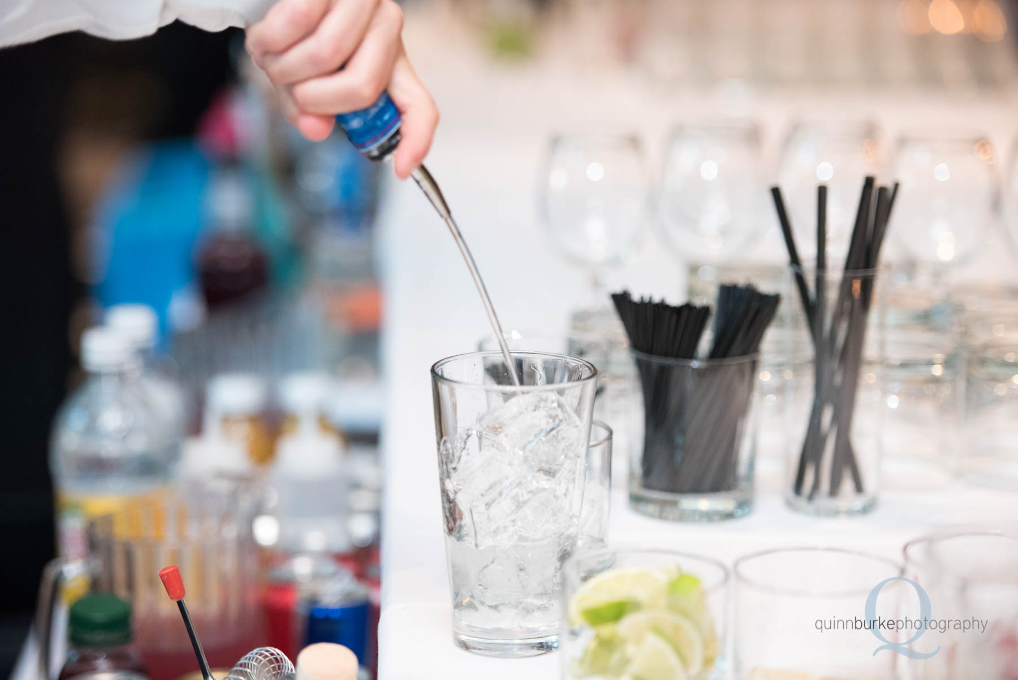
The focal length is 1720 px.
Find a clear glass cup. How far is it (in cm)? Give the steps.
Position in the image: (511, 492)
Edges: (502, 654), (517, 351)
Size in pixels = √((517 − 502)² + (654 − 351)²) = 303 px
Actual size ≈ 14.8 cm
Distance from the camera = focal length × actual size / size in pixels = 1720 × 14.8 / 303 = 84.0 cm
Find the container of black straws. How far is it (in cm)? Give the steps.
Position in the image: (836, 364)
Edges: (829, 513), (870, 177)
Size in pixels = √((870 − 829)² + (513 − 177)²) = 338 px
Actual size ≈ 19.4 cm
Distance from the camera = focal length × actual size / size in pixels = 1720 × 19.4 / 338 = 98.7 cm
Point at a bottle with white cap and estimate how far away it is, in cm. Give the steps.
Position in the image: (105, 442)
Edges: (82, 556), (119, 334)
Size in pixels = √((119 − 82)² + (556 − 334)²) = 225 px
Actual size ≈ 17.8 cm
Distance from the camera = focal length × actual size / size in pixels = 1720 × 17.8 / 225 = 136.1 cm
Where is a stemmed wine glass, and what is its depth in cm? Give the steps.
Position in the image: (595, 198)
Edges: (590, 136), (599, 304)
Size in pixels = √((599 − 590)² + (304 − 136)²) = 168 px
Actual size ≈ 12.2 cm
Distance from the camera = focal length × actual size / size in pixels = 1720 × 12.2 / 168 = 124.9 cm
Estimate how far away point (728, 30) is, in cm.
261.7
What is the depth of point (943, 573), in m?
0.785
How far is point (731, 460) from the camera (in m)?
0.974
